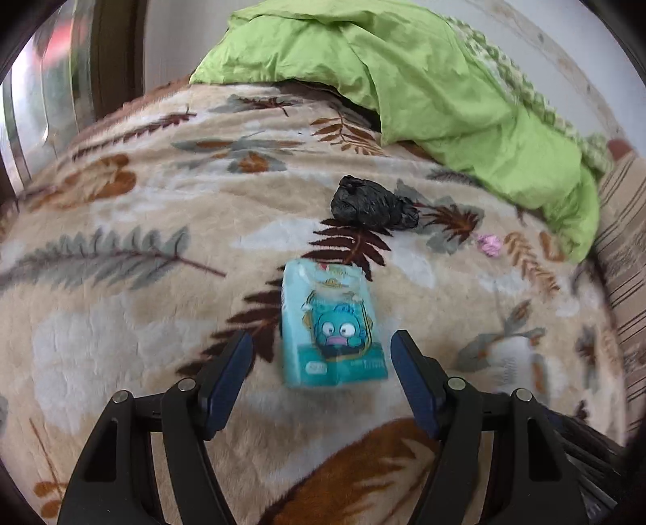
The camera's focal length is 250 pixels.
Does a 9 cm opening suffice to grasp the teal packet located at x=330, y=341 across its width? Yep
